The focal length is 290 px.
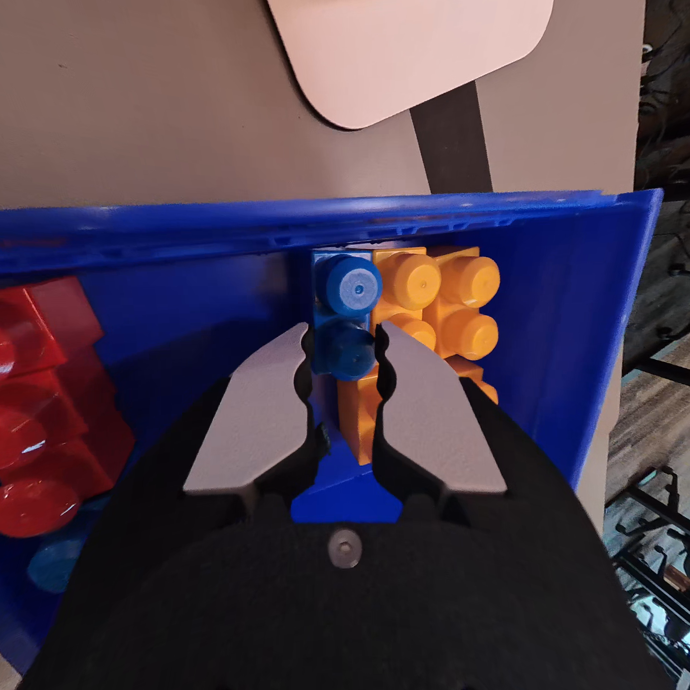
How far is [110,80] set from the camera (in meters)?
0.12

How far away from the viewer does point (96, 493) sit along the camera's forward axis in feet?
0.43

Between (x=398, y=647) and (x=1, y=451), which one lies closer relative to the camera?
(x=398, y=647)

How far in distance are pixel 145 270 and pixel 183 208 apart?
0.11 metres

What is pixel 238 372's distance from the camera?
0.10 metres

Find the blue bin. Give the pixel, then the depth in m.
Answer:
(224,228), 0.068 m

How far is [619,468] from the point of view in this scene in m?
2.14

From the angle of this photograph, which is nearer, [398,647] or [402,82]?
[398,647]

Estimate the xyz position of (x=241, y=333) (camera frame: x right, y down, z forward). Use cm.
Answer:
(-6.1, -0.7, 17.1)

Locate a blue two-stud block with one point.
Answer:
(345, 317)

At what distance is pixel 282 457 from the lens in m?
0.07

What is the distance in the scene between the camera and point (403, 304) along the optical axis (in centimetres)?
14.1

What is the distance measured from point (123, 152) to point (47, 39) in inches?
1.56

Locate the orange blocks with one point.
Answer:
[440, 298]

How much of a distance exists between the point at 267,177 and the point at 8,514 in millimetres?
178

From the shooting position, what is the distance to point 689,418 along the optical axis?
2300 millimetres

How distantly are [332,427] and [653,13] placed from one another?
5.890ft

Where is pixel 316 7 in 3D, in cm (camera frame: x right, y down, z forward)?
(-1.3, -15.6, 13.4)

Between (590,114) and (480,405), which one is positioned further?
(590,114)

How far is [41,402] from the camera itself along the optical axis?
0.11m
